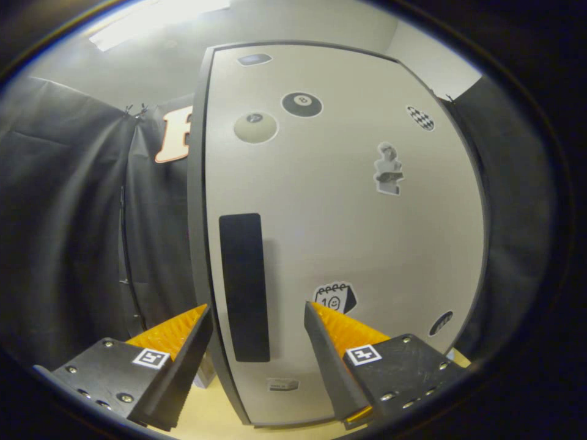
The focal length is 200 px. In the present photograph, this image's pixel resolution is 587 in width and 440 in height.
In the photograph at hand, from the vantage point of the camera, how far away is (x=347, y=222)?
0.180 meters

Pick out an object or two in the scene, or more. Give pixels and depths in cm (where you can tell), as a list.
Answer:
- small label (282, 384)
- ceiling light (151, 21)
- light wooden table (213, 410)
- pale ball (255, 128): 18.2 cm
- black billiard ball (301, 104): 19.0 cm
- cabinet door (340, 232): 17.8 cm

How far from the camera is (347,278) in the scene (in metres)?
0.175

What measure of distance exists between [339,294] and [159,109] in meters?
1.228

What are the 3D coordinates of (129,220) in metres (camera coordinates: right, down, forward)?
(-0.756, -0.008, 0.706)

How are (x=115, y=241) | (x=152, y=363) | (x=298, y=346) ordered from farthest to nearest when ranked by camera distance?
1. (x=115, y=241)
2. (x=298, y=346)
3. (x=152, y=363)

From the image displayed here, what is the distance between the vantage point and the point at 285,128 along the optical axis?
0.185 metres

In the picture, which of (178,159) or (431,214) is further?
(178,159)

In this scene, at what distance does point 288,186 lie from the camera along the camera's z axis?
0.178 meters

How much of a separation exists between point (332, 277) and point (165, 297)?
881 millimetres

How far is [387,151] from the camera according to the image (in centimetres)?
19.2

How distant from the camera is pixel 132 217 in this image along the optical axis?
70.9cm

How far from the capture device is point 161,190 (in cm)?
72.8

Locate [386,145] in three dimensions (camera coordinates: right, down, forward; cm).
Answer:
(10.6, -9.4, 19.3)

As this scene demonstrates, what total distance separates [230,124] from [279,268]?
0.567 ft

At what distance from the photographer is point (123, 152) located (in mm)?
678

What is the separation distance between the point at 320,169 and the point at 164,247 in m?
0.808

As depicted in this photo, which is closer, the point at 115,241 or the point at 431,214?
the point at 431,214
